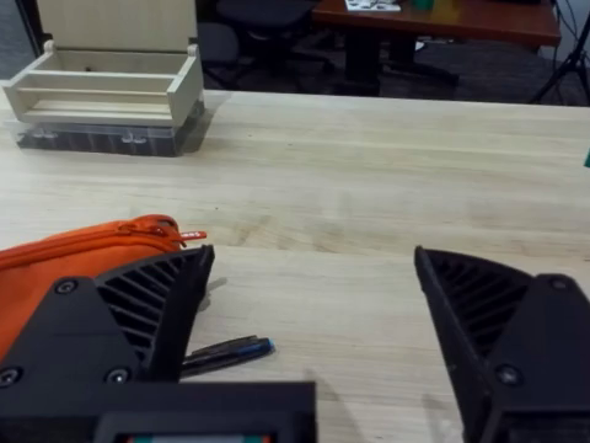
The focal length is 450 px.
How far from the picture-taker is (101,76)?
50.3 cm

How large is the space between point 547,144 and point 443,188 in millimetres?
176

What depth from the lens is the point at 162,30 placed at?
538 mm

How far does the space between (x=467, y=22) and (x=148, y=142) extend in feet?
3.406

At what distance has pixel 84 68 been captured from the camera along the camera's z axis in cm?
57.0

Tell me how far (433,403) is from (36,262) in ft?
0.876

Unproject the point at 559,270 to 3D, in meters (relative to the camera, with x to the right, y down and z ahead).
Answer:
(0.230, 0.042, 0.384)

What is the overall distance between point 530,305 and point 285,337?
0.229 metres

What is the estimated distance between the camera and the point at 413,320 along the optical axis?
1.137 ft

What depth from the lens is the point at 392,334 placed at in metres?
0.338

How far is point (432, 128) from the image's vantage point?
1.864 feet

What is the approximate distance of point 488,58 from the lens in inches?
116.61

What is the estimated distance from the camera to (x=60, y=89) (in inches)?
20.20

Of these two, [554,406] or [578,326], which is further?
[578,326]

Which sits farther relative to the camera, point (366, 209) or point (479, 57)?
point (479, 57)

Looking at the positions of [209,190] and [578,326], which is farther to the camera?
[209,190]

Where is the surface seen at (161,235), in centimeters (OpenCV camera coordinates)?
(-9.1, 1.0, 31.2)
